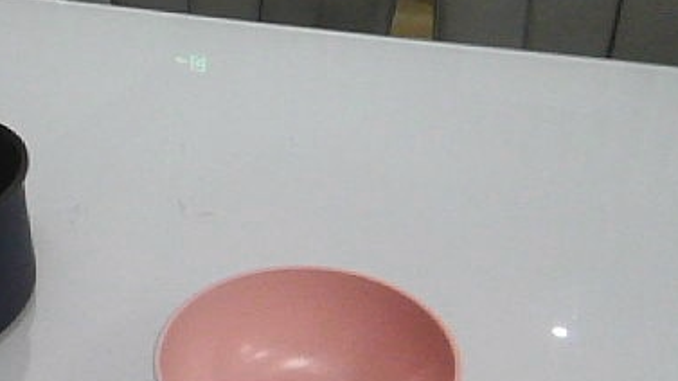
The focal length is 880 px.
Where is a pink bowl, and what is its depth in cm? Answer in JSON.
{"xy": [263, 338], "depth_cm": 45.0}
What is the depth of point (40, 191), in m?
0.64
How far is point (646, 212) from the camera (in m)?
0.60
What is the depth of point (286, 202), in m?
0.62
